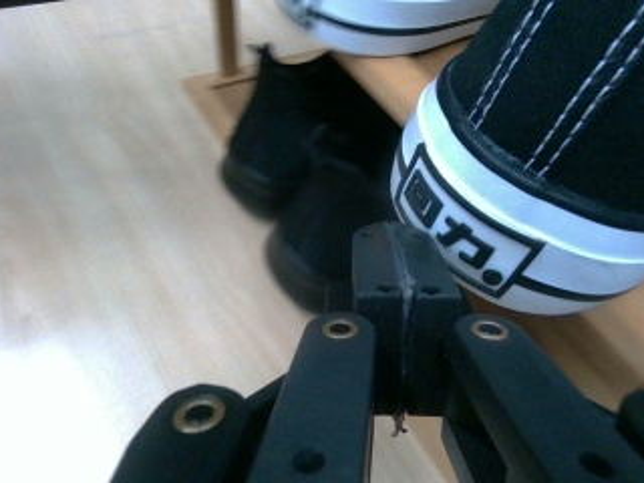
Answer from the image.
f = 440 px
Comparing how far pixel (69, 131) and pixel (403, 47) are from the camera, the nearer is pixel (403, 47).
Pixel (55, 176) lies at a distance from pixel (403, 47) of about twelve inches.
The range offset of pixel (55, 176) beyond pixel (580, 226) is ten inches.
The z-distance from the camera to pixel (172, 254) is thirteen inches.
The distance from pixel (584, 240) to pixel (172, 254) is eleven inches.
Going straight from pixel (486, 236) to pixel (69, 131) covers fifteen inches.
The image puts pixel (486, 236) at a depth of five inches.
